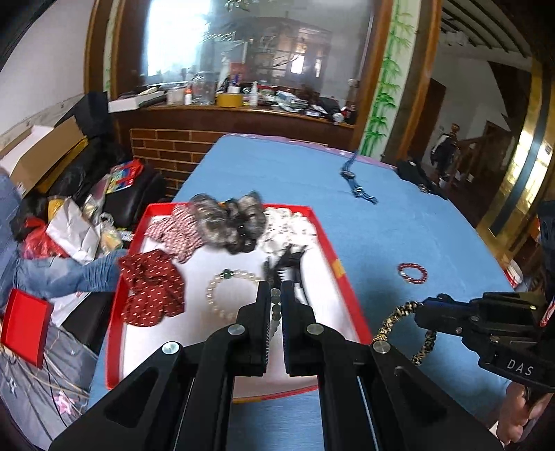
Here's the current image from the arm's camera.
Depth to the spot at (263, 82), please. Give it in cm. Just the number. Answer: 81.8
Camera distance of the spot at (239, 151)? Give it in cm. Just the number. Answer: 57.3
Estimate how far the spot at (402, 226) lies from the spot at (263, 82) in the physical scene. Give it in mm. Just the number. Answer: 863
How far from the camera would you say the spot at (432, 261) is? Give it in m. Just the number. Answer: 0.349
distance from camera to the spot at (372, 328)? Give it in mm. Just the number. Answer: 232
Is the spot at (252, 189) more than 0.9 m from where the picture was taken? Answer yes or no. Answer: no
